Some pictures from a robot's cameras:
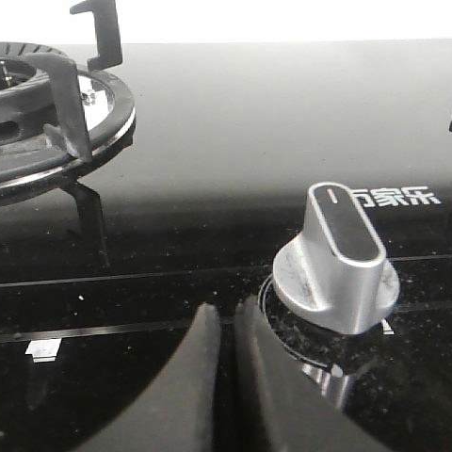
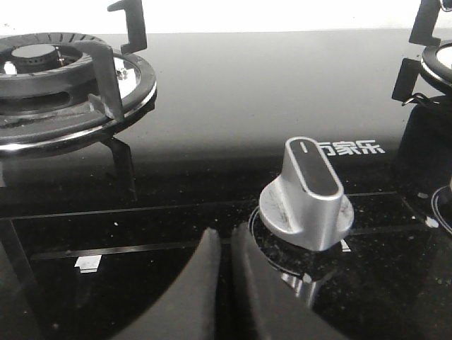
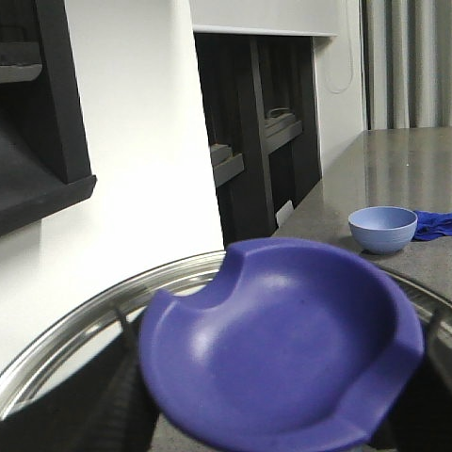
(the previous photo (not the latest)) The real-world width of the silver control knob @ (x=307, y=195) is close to 0.039 m.
